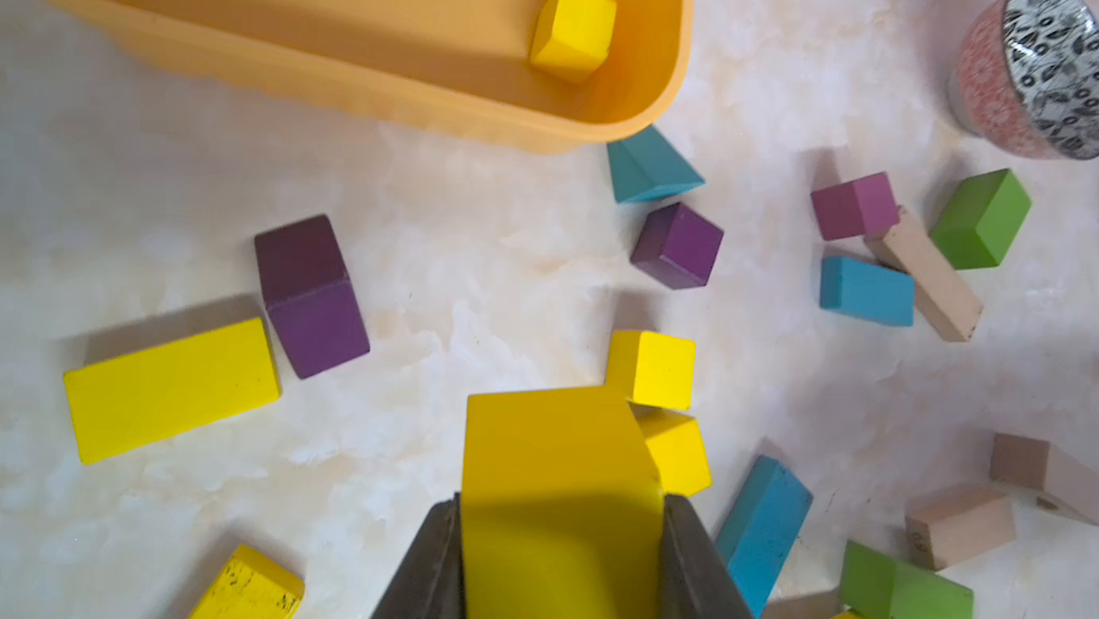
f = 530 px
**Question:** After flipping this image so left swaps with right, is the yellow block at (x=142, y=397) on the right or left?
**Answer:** right

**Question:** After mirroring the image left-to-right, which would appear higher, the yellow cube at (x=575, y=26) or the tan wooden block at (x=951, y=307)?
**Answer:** the yellow cube

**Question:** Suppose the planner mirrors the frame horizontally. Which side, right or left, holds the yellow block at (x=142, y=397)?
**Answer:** right

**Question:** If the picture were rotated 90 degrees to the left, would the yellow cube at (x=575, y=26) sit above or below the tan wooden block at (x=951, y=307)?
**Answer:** below

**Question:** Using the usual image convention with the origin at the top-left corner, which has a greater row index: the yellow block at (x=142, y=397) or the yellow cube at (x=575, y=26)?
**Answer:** the yellow block

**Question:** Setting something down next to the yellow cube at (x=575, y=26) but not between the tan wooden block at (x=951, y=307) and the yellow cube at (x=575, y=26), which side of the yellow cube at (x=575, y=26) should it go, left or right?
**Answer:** left

